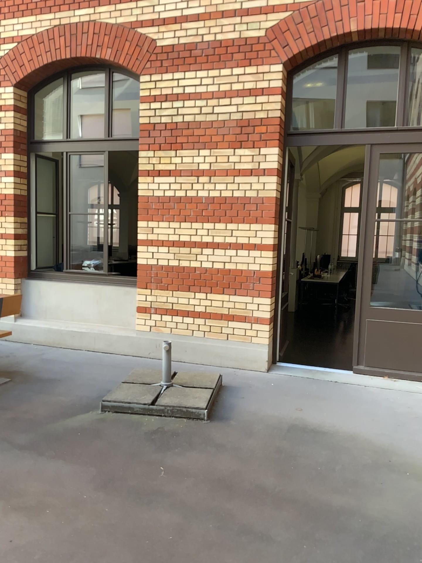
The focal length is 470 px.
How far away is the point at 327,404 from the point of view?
13.1ft

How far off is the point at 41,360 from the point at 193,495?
284cm

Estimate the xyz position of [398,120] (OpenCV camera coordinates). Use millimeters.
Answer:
(1813, -1548, 4555)

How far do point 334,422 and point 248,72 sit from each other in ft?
11.3

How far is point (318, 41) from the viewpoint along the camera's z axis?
4539 mm

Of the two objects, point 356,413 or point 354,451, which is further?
point 356,413

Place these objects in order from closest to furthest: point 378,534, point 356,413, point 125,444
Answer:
point 378,534, point 125,444, point 356,413

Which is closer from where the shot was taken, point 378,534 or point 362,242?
point 378,534

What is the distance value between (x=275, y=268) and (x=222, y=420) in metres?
1.83

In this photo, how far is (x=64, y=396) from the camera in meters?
3.98

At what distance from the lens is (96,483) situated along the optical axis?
8.67 ft

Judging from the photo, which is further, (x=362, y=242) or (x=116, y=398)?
(x=362, y=242)

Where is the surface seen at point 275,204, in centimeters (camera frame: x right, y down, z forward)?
(64, -77, 478)

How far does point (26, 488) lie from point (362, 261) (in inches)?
145

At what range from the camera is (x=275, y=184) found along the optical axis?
476 centimetres

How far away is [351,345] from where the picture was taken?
4.94 metres

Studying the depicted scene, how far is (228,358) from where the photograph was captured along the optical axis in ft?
16.1

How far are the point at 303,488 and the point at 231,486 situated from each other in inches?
16.4

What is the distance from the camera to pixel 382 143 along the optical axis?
465cm

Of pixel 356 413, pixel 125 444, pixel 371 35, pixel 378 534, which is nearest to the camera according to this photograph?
pixel 378 534

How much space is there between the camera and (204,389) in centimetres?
404

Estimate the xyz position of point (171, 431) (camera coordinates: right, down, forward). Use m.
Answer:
(-0.29, 1.09, 3.37)

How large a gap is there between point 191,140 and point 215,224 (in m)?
0.93
